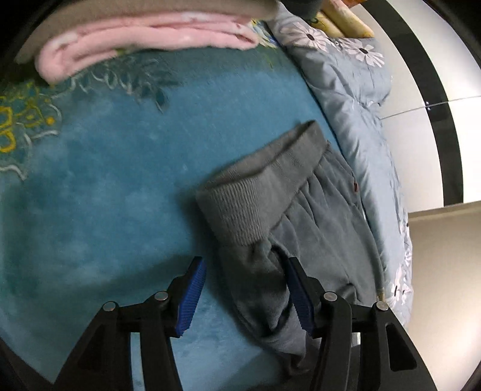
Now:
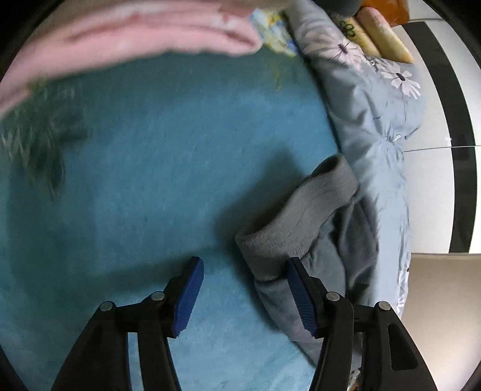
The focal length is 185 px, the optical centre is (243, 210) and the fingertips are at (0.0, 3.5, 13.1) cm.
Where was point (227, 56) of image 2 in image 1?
[240, 49]
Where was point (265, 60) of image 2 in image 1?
[260, 51]
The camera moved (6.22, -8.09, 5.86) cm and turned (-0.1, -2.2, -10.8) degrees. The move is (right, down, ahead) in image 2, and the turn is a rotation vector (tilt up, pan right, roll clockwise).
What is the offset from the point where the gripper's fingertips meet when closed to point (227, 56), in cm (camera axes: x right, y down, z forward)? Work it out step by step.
Same point in image 1: (240, 49)
Lens distortion: too large to triangulate
Estimated depth ≈ 14.1 cm
Right of the camera ≈ -1.6 cm
Down from the camera ≈ -16.0 cm
From the fingertips = (right, down, depth) − fingertips = (-1.6, -16.0, 14.1) − (0.0, 3.5, 13.1) = (-1.6, -19.5, 1.0) cm
Between the fingers? no
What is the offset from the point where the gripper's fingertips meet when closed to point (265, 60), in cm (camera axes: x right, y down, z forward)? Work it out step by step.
Same point in image 1: (260, 51)
Lens distortion: too large to triangulate
Estimated depth ≈ 17.7 cm
Right of the camera ≈ 2.8 cm
Down from the camera ≈ -19.2 cm
From the fingertips = (right, down, depth) − fingertips = (2.8, -19.2, 17.7) − (0.0, 3.5, 13.1) = (2.8, -22.7, 4.6) cm
Between the fingers? no
